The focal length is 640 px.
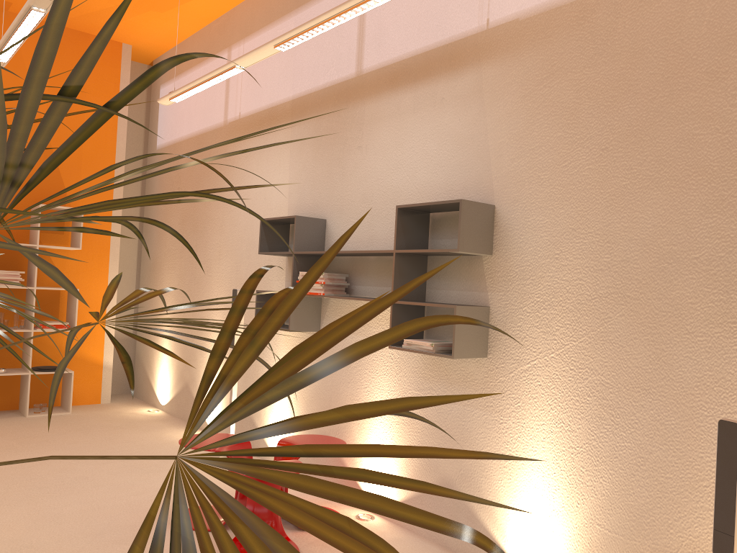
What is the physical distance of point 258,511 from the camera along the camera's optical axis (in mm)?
3439

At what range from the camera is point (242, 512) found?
957mm

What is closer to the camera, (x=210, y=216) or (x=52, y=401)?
(x=52, y=401)

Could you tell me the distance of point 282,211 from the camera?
4.95 metres

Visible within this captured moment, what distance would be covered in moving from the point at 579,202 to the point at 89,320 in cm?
545

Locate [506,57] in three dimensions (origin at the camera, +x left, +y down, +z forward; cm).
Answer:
(-71, -113, 330)

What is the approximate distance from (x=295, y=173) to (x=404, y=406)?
12.9 feet

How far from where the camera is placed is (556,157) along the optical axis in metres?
3.03

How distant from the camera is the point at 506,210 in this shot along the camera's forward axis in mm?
3248

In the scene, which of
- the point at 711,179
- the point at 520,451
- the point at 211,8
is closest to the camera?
the point at 711,179

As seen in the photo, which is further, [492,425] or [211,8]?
[211,8]

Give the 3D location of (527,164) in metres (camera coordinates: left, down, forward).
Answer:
(-0.79, -0.55, 3.16)

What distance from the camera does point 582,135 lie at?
2.93 metres

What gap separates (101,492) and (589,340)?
10.2 ft

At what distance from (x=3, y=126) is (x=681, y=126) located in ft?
8.17

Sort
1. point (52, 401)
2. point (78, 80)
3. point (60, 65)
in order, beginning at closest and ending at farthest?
point (78, 80) → point (52, 401) → point (60, 65)

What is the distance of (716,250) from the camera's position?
8.03ft

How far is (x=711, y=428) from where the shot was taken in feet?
7.97

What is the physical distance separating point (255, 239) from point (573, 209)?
2973 mm

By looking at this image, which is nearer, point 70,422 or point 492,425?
point 492,425

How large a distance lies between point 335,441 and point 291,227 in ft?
5.65

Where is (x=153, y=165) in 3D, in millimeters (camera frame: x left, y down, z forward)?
(376, -195, 1118)

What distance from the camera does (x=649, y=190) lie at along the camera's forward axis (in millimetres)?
2667
